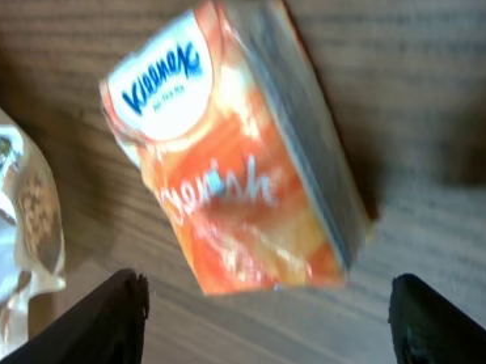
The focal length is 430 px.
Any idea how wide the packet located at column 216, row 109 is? About 5.2 centimetres.
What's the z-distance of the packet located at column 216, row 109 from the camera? About 10.1 centimetres.
